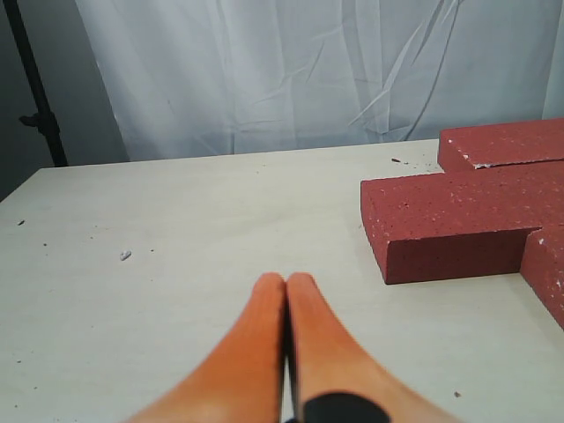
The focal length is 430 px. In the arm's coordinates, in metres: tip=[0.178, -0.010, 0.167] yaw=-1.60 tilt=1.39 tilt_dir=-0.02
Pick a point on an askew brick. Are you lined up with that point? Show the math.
Askew brick: at (543, 257)
Spot straight below the gripper: below the image
Error right in the image ≈ 0.206 m
Error up in the image ≈ 0.194 m
Image right, in the arm's axes = (cos(yaw), sin(yaw)) = (cos(-1.60), sin(-1.60)) = (-0.029, -1.000)
Image up, in the arm's axes = (-sin(yaw), cos(yaw)) = (1.000, -0.029)
Move = error right × image right + error up × image up = 0.206 × (-0.029, -1.000) + 0.194 × (1.000, -0.029) = (0.188, -0.212) m
Goal = tip + move = (0.178, -0.010) + (0.188, -0.212) = (0.366, -0.222) m
Length of the move = √(0.188² + (-0.212)²) = 0.283 m
Lined up (within 0.02 m)? 0.283 ≥ 0.02, so no
